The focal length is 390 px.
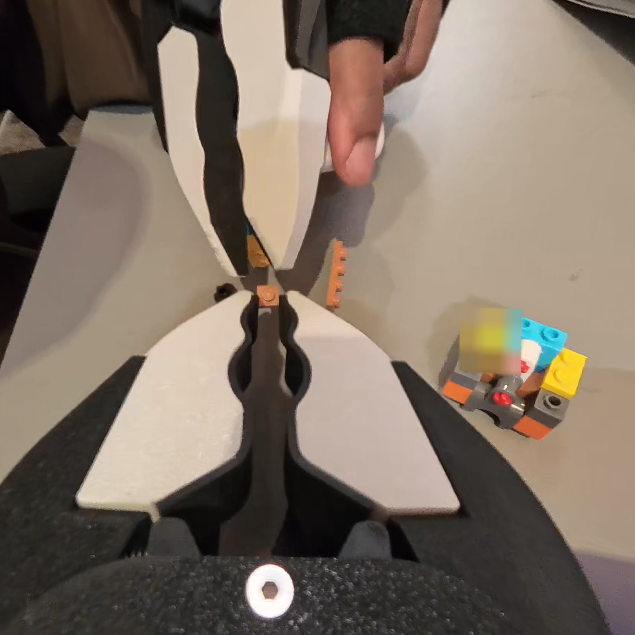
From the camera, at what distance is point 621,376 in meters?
0.148

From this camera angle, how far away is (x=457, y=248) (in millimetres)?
177

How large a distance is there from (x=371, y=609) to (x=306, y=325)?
2.74 inches

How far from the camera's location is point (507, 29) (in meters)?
0.223

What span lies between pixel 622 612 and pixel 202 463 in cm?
13.4

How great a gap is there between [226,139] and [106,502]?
0.122 meters

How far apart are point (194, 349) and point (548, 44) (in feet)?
0.783

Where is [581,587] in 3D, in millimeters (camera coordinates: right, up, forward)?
(36, -38, 60)

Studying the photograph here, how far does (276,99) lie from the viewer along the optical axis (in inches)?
4.17

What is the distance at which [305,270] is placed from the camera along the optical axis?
0.184 meters

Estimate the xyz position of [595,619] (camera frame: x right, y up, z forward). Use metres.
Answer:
(0.036, -0.040, 0.057)

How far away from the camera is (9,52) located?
0.252m

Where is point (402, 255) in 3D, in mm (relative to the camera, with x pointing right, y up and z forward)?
(35, 27, 180)

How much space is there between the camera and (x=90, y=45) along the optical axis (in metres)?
0.232

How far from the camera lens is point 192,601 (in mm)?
47

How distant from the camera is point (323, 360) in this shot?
9.7 cm
